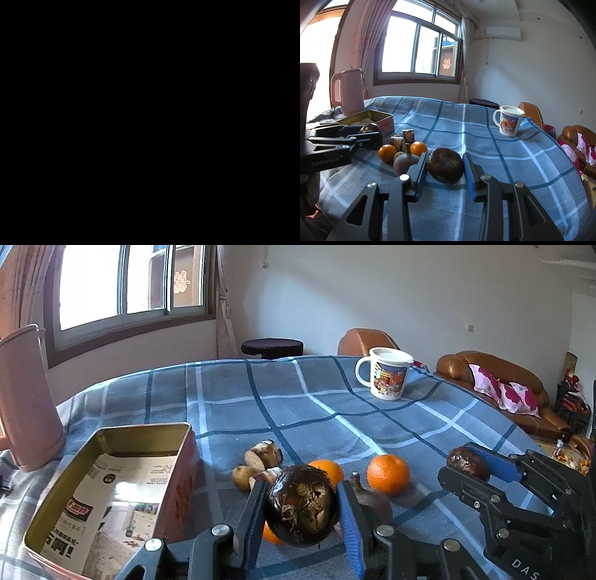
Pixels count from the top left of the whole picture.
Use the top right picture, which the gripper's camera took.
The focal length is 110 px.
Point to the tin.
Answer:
[378, 119]

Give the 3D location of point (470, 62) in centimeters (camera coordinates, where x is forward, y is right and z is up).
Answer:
(240.4, 62.9, 156.6)

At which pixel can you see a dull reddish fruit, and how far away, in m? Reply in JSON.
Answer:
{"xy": [405, 162], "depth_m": 0.159}

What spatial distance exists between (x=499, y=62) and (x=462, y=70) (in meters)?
0.877

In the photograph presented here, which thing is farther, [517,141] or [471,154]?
[517,141]

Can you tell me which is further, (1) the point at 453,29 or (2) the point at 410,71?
(1) the point at 453,29

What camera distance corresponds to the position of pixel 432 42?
5.120 ft

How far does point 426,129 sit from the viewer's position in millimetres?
370

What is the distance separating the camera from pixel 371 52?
30.98 inches

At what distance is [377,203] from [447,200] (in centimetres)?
11.8

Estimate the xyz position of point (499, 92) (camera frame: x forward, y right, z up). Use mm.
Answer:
(2202, 1213, 753)

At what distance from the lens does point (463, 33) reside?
175.5cm

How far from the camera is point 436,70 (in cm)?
184.7

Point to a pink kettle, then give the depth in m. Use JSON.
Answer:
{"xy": [349, 90], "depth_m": 0.379}

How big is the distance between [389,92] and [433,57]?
1060 millimetres

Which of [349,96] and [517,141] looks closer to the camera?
[517,141]

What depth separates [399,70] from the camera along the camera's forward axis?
134.8 cm

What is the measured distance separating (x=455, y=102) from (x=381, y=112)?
7.492 feet

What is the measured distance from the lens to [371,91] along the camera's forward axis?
3.453 feet

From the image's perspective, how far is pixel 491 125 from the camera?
0.440 m
